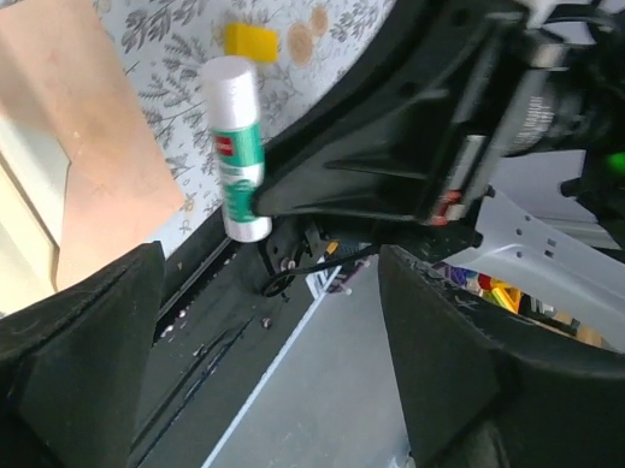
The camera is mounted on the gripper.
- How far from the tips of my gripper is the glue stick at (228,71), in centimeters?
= 7.3
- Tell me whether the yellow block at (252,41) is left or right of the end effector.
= left
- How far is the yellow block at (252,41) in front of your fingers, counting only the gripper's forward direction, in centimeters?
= 27.1
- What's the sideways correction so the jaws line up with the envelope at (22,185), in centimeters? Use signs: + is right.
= -13.5
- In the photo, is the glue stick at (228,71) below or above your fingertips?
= above
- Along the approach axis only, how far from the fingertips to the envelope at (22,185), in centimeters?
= 10.0
